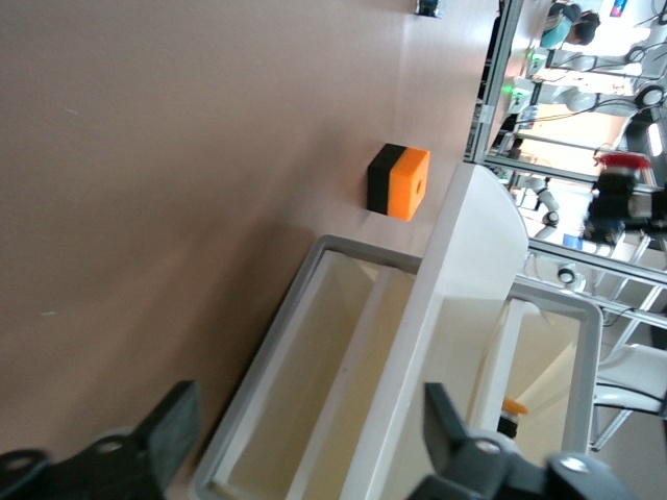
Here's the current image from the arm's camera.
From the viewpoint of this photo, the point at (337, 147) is 44.0 cm away.
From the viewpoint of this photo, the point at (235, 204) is 30.5 cm away.
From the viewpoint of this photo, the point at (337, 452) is 35.9 cm away.
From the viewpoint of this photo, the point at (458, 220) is 24.9 cm away.
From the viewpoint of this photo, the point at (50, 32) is 16.2 cm away.
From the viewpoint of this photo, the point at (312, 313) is 43.0 cm away.
